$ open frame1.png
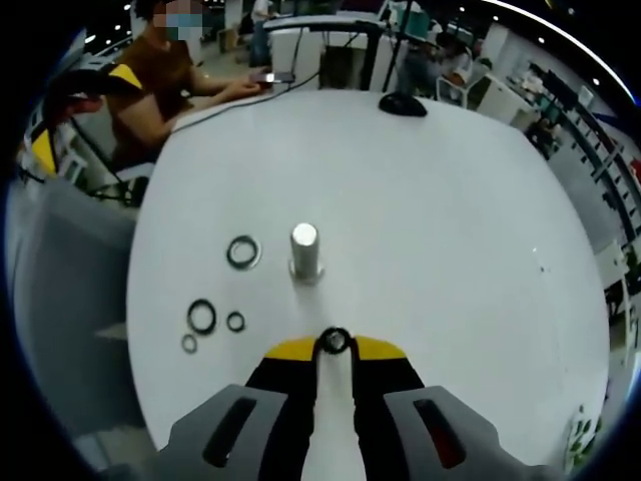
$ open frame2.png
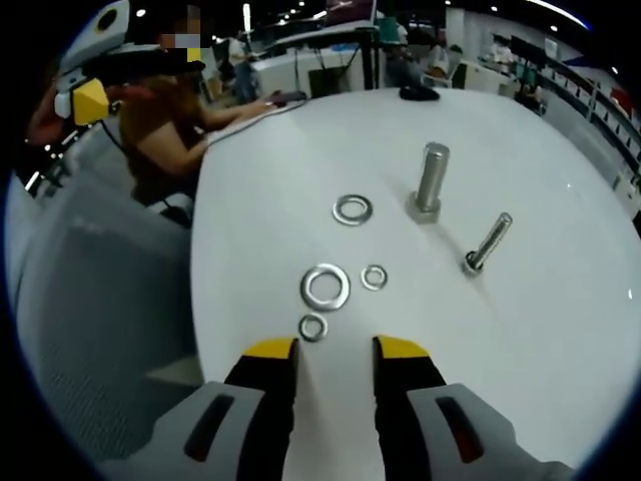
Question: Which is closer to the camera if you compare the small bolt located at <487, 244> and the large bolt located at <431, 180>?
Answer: The small bolt

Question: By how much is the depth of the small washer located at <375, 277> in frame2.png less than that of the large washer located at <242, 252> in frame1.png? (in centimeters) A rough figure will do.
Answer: 5 centimeters

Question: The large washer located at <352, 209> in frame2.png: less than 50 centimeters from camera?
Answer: Yes

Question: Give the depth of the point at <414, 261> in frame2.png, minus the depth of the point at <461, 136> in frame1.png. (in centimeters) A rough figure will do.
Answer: -20 centimeters

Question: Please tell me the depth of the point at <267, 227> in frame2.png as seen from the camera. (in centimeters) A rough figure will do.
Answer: 19 centimeters

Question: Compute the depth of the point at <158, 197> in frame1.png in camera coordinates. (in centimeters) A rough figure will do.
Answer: 22 centimeters

